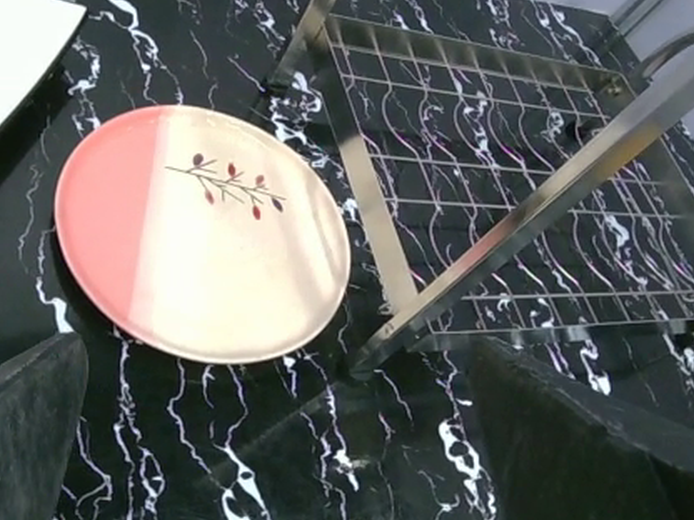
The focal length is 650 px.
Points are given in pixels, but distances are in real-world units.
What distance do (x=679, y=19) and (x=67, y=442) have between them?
1.01 metres

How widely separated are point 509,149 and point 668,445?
2.041 feet

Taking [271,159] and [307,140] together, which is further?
[307,140]

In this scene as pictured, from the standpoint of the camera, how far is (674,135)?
87.0cm

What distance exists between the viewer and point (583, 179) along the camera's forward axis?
0.29m

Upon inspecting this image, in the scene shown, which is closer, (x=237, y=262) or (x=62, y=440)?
(x=62, y=440)

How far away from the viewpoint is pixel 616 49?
93.0 centimetres

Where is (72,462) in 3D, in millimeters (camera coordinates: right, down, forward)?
(-148, 110, 338)

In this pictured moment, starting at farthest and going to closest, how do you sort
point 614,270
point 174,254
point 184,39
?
point 614,270
point 184,39
point 174,254

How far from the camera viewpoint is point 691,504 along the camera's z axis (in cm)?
7.2

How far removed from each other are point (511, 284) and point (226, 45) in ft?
1.06

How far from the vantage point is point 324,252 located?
1.591 feet

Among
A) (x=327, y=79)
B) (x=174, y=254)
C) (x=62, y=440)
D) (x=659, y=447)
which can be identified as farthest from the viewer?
(x=327, y=79)

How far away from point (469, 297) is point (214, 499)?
270 mm

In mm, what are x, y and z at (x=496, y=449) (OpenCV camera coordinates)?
(29, 38, 132)

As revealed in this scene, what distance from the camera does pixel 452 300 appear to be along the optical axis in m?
0.37

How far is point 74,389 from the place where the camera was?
134 millimetres

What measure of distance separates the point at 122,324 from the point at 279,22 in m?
0.36

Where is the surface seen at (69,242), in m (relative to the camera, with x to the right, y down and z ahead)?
(-0.171, -0.011, 0.387)

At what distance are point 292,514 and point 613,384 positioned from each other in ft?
1.05

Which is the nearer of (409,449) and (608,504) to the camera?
(608,504)

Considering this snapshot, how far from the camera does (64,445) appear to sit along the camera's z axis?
0.421ft

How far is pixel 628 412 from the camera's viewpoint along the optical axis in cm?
10.1
